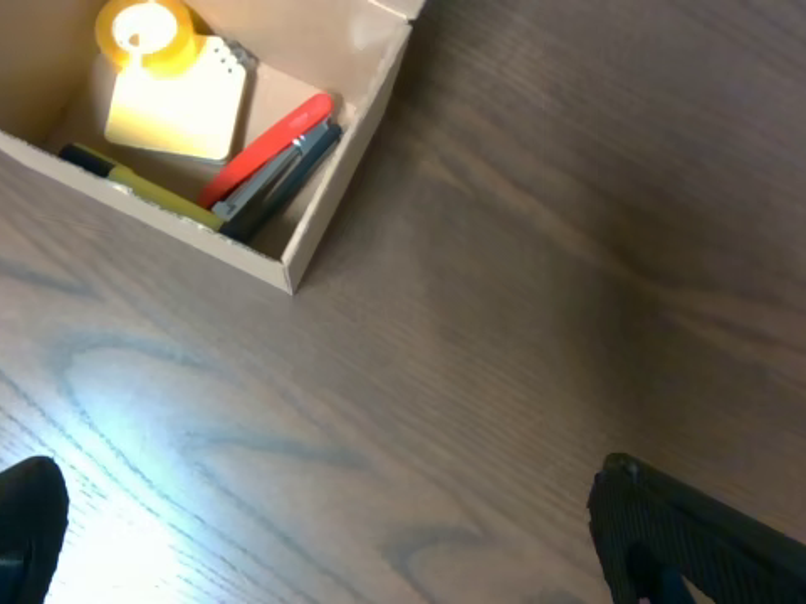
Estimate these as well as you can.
I need the yellow notepad at the box at 15,76. Do I move it left or right in the picture? -> Left.
If the box at 15,76 stays put, which way does the yellow tape roll go to reach it, right or left? -> Left.
